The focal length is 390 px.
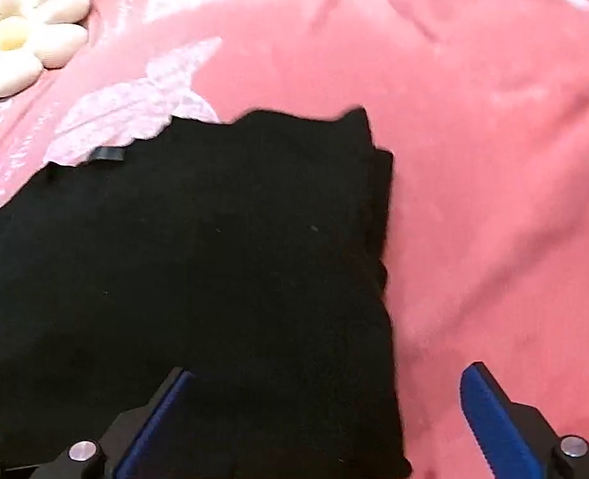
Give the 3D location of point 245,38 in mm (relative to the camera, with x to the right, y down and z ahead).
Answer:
(-72, -278, 491)

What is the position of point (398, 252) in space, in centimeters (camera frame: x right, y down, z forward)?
(6.4, 0.8, 23.4)

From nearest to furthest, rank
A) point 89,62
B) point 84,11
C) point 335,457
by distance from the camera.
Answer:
1. point 335,457
2. point 89,62
3. point 84,11

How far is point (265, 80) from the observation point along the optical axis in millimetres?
388

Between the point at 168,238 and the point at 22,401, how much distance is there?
6.11 inches

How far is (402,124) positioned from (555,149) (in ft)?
0.424

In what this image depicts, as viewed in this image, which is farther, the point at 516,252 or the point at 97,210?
the point at 97,210

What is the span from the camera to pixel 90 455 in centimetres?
6.9

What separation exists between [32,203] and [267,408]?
0.303m

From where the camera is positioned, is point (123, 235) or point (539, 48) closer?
point (123, 235)

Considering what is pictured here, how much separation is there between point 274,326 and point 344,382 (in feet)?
0.156

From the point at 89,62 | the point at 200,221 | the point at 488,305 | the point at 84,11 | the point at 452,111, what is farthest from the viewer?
the point at 84,11

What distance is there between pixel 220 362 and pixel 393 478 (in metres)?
0.106

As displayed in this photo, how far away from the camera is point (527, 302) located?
0.197 m

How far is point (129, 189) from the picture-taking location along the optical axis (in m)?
0.291

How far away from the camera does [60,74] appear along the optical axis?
73.2 centimetres

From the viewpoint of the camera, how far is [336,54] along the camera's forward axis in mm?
418

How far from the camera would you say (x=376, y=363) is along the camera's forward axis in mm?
183

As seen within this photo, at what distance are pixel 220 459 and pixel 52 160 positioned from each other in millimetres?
372

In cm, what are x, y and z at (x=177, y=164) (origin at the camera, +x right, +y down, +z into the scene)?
(-9.2, -5.9, 29.5)

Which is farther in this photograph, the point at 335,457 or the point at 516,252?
the point at 516,252

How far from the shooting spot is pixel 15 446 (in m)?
0.183

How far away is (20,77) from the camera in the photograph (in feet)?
2.448
